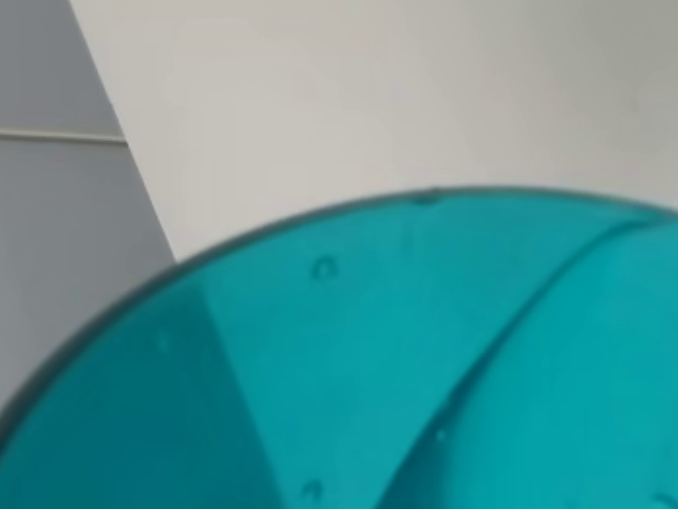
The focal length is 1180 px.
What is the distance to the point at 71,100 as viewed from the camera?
0.59m

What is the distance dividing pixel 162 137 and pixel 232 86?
2.13 inches

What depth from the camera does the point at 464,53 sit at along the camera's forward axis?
1.009 ft

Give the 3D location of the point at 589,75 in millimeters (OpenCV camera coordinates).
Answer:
(57, -41, 271)

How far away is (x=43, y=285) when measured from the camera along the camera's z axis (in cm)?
55.3

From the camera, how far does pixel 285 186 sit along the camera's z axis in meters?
0.38

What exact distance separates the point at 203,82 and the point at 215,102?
0.01 m

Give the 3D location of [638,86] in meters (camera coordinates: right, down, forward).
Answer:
(0.066, -0.037, 0.259)

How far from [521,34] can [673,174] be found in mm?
60

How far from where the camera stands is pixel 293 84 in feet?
1.24

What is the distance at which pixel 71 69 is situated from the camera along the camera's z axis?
0.60m

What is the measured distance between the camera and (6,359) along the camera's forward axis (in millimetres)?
528

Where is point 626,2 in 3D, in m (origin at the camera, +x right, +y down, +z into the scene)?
(0.063, -0.055, 0.262)

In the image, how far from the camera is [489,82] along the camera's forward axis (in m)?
0.30

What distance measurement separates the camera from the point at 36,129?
57.6cm
